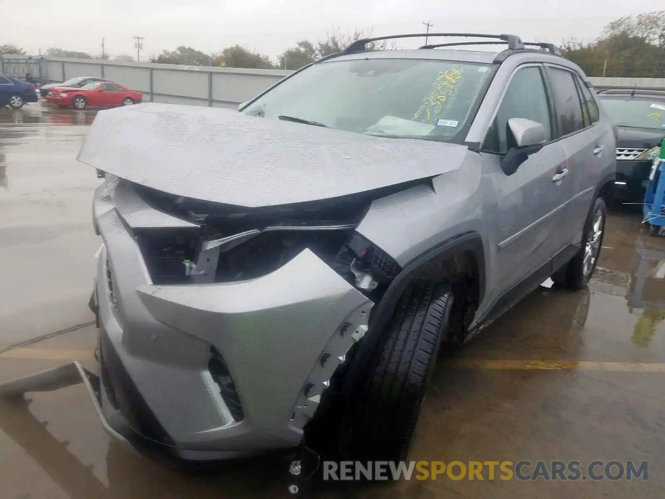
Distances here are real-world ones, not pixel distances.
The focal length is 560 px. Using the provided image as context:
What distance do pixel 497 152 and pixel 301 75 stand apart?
1540 millimetres

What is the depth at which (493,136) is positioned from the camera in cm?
272

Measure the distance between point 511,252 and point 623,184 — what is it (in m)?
5.81

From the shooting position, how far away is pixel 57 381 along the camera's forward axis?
2.46 m

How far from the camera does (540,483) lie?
233cm

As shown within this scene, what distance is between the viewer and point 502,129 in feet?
9.23

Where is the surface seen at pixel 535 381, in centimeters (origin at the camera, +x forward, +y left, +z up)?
(315, -115, -75)

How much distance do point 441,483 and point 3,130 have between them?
15.2m

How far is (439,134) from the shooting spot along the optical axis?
8.76 feet

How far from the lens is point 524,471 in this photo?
7.84 ft

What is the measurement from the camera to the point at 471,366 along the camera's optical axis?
3289 millimetres

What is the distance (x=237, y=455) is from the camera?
1.81 metres

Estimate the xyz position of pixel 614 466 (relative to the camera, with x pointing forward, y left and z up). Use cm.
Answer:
(245, -124, -95)

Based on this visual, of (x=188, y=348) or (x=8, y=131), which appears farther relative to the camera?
(x=8, y=131)

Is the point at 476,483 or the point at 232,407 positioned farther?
the point at 476,483

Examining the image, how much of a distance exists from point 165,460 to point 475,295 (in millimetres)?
1514

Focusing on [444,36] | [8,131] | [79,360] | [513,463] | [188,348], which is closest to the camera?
[188,348]

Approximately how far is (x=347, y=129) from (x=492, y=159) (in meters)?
0.75

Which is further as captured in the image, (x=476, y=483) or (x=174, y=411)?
(x=476, y=483)

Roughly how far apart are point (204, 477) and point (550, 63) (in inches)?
127

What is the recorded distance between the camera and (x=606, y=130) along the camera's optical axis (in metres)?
4.41

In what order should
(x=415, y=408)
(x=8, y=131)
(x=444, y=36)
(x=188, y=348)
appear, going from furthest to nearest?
(x=8, y=131) > (x=444, y=36) > (x=415, y=408) > (x=188, y=348)

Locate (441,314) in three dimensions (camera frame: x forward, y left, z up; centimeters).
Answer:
(216, -42, -25)
